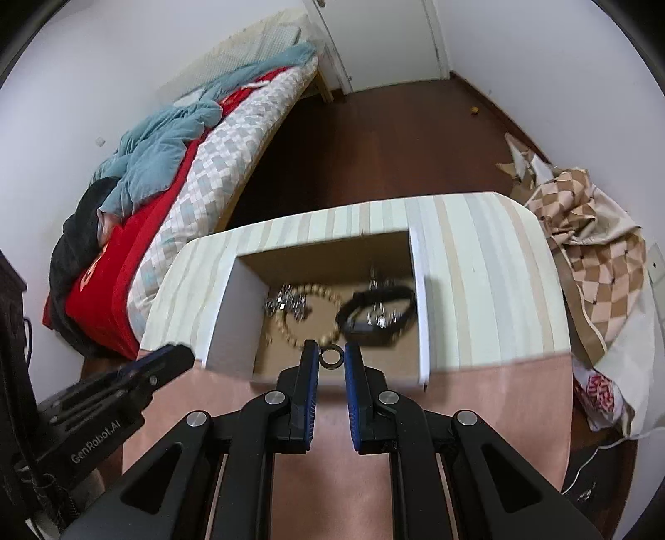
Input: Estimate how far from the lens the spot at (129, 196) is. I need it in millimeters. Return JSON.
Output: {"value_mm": 572}
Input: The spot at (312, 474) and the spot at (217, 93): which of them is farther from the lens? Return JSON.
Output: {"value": "spot at (217, 93)"}
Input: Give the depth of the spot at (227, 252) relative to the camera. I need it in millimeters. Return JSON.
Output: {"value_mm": 373}
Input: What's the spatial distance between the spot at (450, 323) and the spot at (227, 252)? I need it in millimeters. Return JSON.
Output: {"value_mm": 324}
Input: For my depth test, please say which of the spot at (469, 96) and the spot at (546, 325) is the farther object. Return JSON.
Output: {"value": "spot at (469, 96)"}
